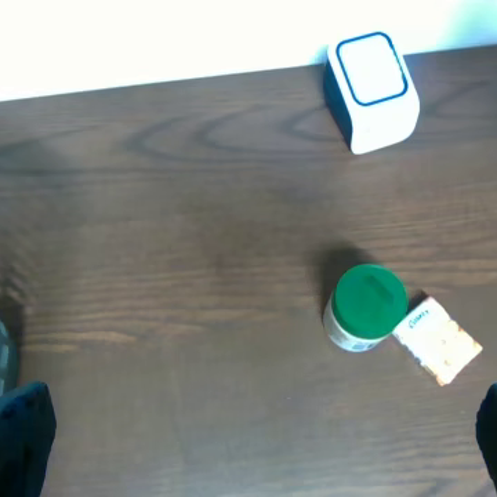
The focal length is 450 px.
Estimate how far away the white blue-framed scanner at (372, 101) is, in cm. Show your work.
Actual size ≈ 13.6 cm
Endpoints: (351, 37), (388, 146)
Size in the image = √((388 − 351)² + (146 − 37)²) = 115 px
Distance = focal length × actual size / size in the image = 450 × 13.6 / 115 = 53.2 cm
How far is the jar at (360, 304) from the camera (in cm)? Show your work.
Actual size ≈ 6.3 cm
Endpoints: (337, 284), (390, 331)
Size in the image = √((390 − 337)² + (331 − 284)²) = 71 px
Distance = focal length × actual size / size in the image = 450 × 6.3 / 71 = 39.9 cm
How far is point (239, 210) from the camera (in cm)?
53.8
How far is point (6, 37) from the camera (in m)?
0.528
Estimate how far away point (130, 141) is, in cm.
57.8
